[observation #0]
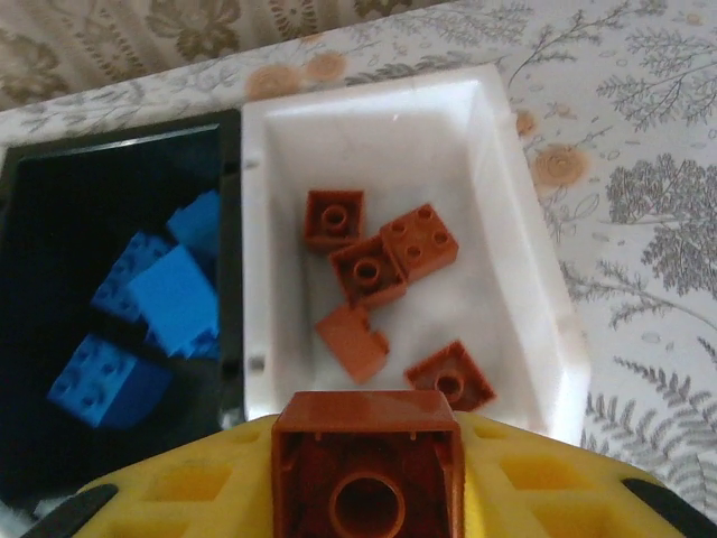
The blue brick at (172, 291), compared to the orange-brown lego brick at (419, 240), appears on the left side in the image.
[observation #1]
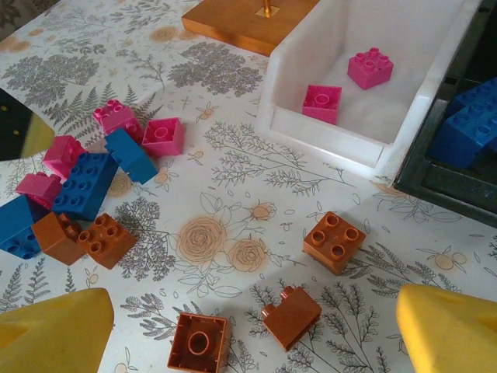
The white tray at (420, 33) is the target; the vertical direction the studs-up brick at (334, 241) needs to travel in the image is up.
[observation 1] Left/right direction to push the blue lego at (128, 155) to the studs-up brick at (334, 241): right.
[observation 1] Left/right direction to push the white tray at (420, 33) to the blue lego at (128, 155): left.
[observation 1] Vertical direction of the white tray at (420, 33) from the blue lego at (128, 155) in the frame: up
